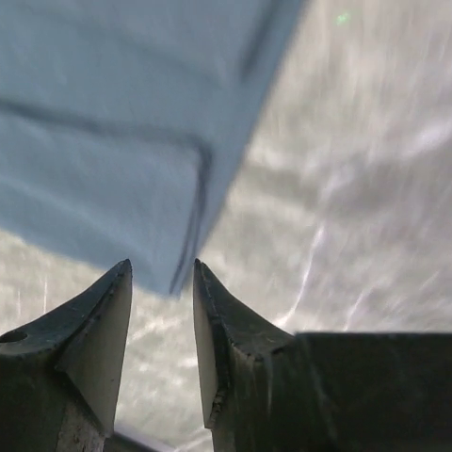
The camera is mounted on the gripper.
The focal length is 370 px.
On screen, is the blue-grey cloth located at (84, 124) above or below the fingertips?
In the shot, the blue-grey cloth located at (84, 124) is above the fingertips.

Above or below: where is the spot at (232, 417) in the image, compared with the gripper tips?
The spot at (232, 417) appears below the gripper tips in the image.

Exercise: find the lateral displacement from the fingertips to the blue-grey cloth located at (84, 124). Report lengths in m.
Estimate: 0.044 meters left.

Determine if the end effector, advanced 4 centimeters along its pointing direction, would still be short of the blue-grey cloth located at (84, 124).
Yes

